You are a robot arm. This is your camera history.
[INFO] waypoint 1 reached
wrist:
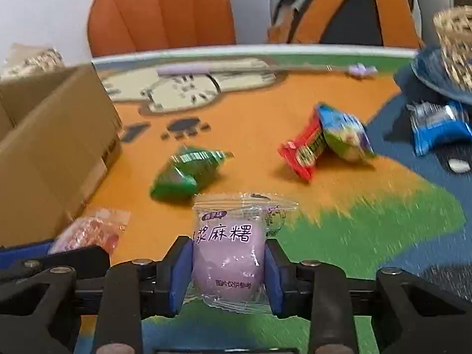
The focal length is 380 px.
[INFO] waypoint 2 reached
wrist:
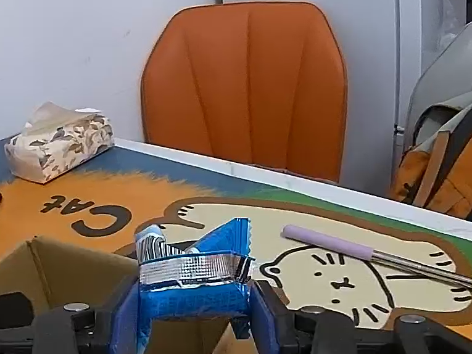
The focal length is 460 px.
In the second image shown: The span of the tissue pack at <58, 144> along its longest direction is 0.15 meters.
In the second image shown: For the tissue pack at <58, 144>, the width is 0.10 meters.
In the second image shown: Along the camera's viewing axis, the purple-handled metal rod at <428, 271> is 0.35 meters out.
